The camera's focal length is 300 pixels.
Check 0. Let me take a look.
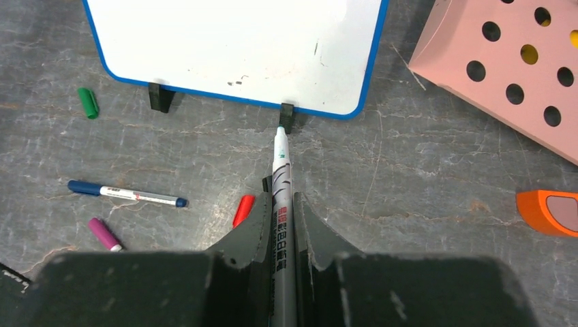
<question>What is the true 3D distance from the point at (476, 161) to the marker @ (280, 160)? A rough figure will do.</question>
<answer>~25 cm.</answer>
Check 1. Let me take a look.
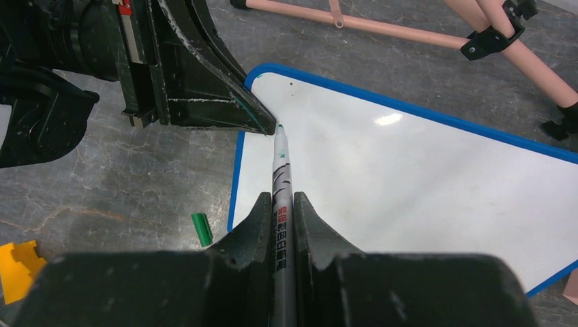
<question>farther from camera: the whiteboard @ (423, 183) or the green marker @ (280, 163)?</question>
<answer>The whiteboard.</answer>
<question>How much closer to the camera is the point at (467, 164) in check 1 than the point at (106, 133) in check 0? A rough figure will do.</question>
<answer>14 cm.</answer>
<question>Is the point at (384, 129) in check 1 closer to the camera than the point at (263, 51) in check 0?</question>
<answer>Yes.</answer>
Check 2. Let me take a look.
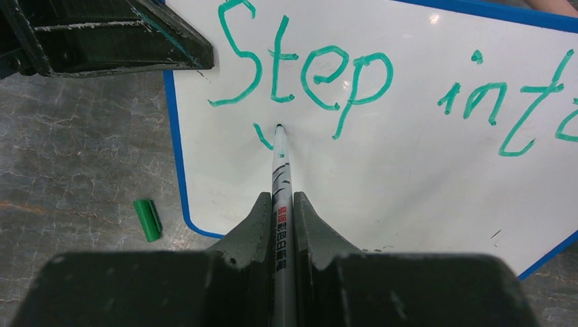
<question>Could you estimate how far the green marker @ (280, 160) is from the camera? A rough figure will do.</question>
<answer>~16 cm.</answer>
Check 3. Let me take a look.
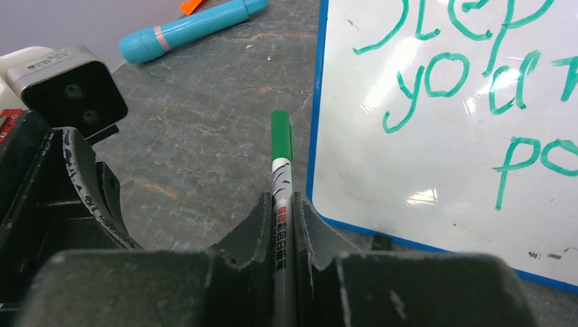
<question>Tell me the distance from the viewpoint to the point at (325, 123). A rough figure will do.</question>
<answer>~22 cm.</answer>
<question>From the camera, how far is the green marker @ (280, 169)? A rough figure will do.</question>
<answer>~15 cm.</answer>
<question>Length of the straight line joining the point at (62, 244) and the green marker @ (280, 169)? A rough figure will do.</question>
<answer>~10 cm.</answer>
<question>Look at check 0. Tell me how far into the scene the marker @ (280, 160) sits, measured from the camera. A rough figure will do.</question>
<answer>~16 cm.</answer>
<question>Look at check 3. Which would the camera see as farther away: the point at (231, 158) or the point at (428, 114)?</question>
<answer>The point at (231, 158).</answer>
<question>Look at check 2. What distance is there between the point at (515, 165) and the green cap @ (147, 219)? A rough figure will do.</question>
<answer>~29 cm.</answer>
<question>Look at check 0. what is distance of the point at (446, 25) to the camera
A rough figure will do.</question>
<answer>~26 cm.</answer>
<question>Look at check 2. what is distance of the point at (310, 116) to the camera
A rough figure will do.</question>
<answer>~18 cm.</answer>
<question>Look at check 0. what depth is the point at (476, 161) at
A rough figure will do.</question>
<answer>~30 cm.</answer>
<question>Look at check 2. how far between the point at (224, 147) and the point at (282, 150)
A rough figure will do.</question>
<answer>~5 cm.</answer>
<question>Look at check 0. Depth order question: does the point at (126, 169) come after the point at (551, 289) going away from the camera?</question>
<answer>Yes.</answer>
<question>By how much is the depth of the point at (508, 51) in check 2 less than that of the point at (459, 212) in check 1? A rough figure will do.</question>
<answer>11 cm.</answer>
